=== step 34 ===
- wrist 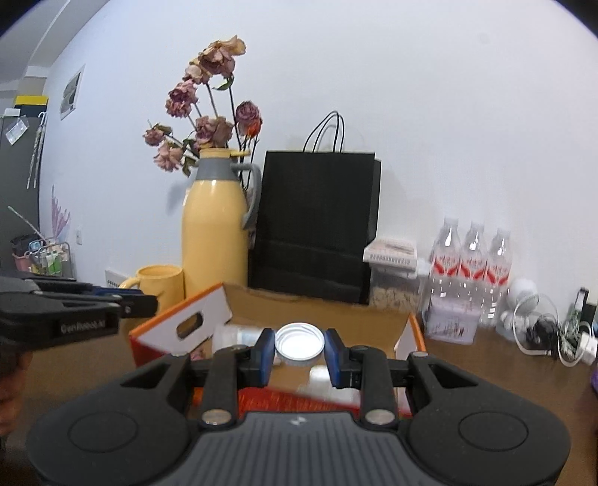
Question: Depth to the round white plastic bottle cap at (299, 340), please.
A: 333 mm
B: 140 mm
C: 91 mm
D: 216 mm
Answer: B

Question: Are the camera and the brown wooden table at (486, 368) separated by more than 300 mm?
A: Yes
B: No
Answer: A

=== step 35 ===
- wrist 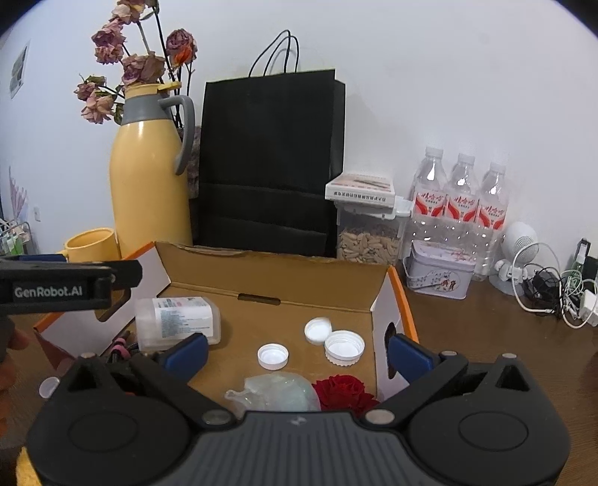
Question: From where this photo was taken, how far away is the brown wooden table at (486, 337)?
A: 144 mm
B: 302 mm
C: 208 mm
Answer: B

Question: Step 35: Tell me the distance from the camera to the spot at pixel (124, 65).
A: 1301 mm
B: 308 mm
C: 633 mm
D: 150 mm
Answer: B

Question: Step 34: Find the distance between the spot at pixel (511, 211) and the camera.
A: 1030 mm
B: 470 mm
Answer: B

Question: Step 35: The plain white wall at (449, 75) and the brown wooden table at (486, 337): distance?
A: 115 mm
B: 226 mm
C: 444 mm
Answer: C

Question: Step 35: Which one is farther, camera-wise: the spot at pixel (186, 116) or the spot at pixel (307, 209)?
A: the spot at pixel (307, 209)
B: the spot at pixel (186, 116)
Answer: A

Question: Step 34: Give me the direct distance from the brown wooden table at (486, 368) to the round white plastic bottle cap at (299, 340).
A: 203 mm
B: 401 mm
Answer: B

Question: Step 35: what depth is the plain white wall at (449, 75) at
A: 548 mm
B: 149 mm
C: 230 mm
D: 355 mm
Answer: D

